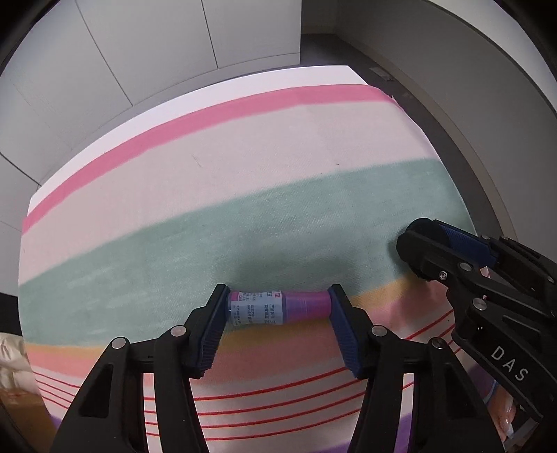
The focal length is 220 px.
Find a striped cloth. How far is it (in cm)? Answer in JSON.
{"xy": [296, 186], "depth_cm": 14.9}
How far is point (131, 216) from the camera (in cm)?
14.5
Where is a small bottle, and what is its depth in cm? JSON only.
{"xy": [271, 307], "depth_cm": 10.3}
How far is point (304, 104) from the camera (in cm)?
17.7
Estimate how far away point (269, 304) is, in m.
0.103
